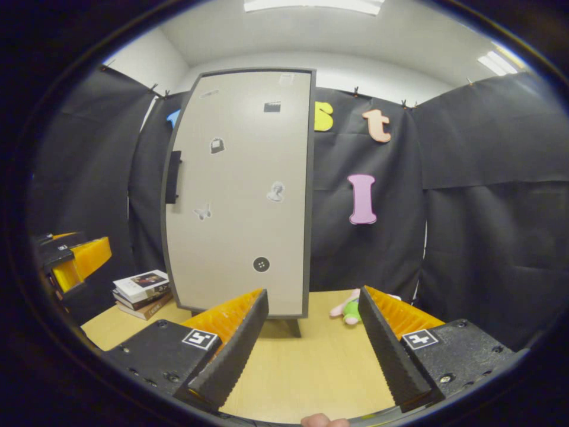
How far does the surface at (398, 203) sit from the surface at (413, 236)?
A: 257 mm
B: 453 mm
A: 257 mm
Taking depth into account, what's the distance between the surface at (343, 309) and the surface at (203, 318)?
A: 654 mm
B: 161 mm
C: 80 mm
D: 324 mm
A: 654 mm
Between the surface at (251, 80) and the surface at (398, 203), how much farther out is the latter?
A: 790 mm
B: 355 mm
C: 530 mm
C: 530 mm
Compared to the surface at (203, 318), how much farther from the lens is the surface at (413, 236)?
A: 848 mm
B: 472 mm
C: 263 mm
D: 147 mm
A: 848 mm
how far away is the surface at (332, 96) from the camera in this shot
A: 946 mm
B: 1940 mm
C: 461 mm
A: 946 mm
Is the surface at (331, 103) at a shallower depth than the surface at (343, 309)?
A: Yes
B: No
B: No
